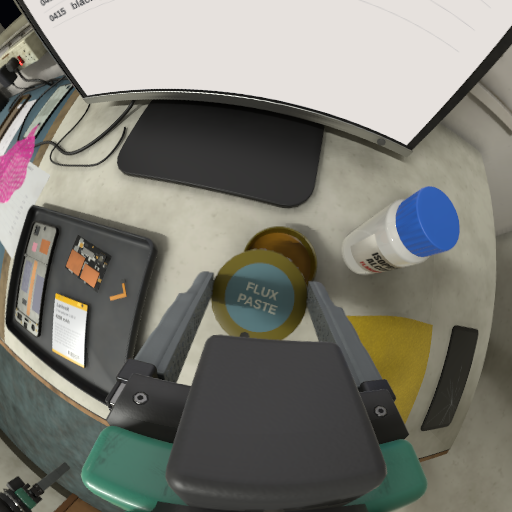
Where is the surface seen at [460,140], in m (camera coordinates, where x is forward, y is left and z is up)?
(0.262, -0.384, 0.217)

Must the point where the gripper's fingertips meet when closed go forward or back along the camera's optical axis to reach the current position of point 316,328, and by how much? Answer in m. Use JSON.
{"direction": "back", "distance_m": 0.039}

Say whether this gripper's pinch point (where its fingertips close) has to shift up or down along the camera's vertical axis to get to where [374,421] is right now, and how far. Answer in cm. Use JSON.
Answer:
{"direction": "down", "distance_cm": 2.2}

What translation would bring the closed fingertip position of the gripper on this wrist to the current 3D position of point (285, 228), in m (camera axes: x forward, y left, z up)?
(0.026, -0.022, 0.047)

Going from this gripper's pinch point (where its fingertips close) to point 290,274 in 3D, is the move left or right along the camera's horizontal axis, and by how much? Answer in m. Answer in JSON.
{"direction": "right", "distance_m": 0.022}

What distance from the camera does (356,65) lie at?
12.5cm

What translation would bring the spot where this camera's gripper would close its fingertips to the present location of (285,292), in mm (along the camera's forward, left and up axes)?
(-6, -18, -3)

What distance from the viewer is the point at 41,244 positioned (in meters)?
0.208

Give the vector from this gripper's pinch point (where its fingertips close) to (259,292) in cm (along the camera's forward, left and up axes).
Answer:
(-0.7, 0.1, -0.3)

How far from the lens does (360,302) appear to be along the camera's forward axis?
8.31 inches

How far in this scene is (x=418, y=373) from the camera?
19.6 centimetres

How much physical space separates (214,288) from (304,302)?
6.6 centimetres

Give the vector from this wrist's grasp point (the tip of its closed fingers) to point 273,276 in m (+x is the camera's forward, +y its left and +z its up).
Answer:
(-0.005, -0.009, 0.008)

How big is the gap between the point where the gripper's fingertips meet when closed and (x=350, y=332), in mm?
79

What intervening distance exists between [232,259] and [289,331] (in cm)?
6.7

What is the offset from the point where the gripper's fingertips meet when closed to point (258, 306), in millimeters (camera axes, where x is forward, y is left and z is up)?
(-8, 2, -13)

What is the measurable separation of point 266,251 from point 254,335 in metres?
0.062

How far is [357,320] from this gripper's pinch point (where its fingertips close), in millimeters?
115

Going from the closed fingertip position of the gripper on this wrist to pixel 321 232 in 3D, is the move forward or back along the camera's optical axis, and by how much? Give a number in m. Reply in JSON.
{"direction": "forward", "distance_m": 0.055}

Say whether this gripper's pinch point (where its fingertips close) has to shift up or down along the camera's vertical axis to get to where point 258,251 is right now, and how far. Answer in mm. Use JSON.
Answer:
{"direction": "up", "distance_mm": 26}
